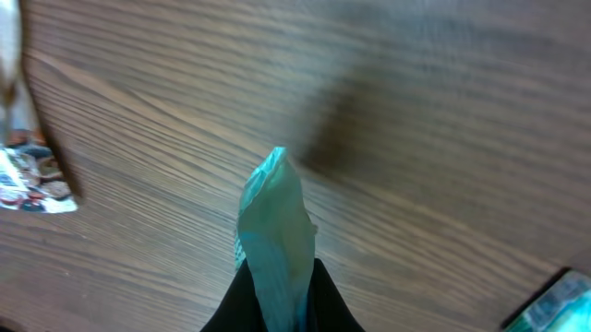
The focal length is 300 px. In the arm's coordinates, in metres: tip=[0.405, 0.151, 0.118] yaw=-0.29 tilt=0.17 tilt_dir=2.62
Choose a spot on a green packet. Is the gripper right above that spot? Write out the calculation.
Green packet: at (557, 312)
Where the gripper would land: (322, 149)
Offset right in the image: about 0.168 m
Offset up in the image: about -0.104 m
Image right, in the arm's axes = (cos(yaw), sin(yaw)) = (cos(-0.29), sin(-0.29)) = (0.958, -0.286)
Image up, in the arm's axes = (-sin(yaw), cos(yaw)) = (0.286, 0.958)
Move = offset right * image right + offset up * image up = 0.168 * (0.958, -0.286) + (-0.104) * (0.286, 0.958) = (0.131, -0.148) m
Target = tip + move = (0.405, 0.151) + (0.131, -0.148) = (0.536, 0.003) m
Distance to move = sqrt(0.131^2 + (-0.148)^2) = 0.198 m
Lined up (within 0.02 m)? 0.198 >= 0.02, so no
